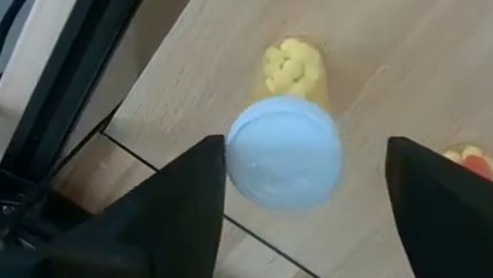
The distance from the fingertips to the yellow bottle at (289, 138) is 0.014 metres.
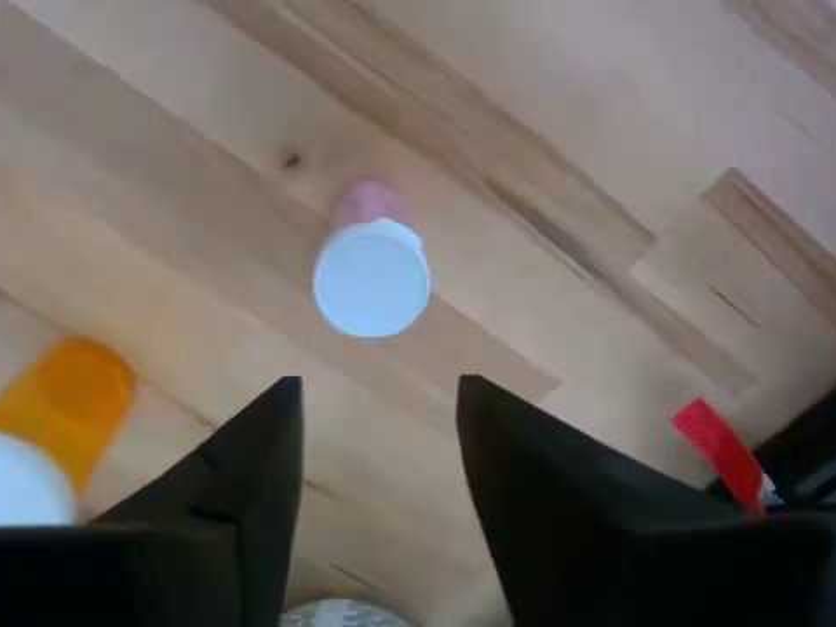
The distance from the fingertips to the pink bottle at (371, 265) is 0.032 metres.
